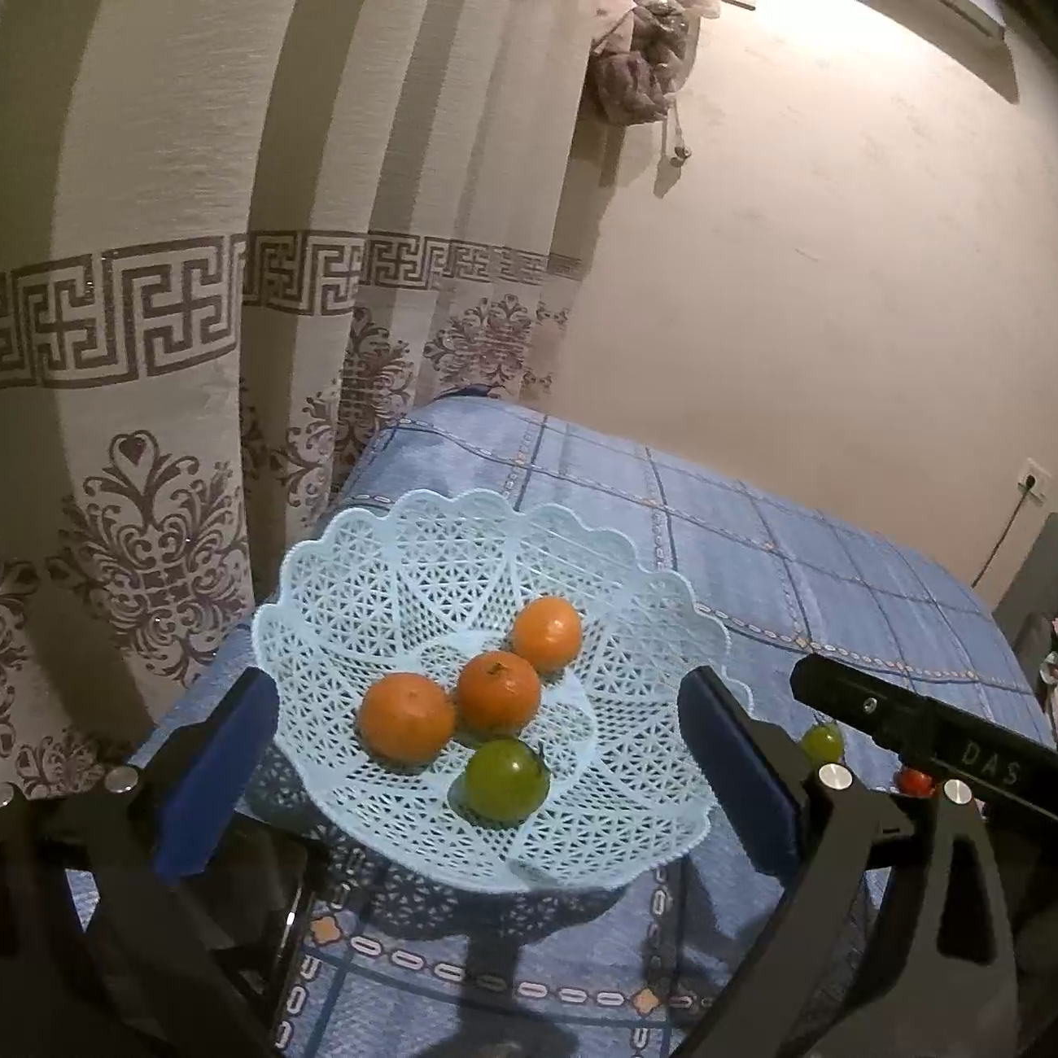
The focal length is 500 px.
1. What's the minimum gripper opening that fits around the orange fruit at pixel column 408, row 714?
I'd say 39 millimetres.
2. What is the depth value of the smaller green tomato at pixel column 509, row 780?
Maybe 175 millimetres.
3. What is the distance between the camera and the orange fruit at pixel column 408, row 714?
187 millimetres, roughly.
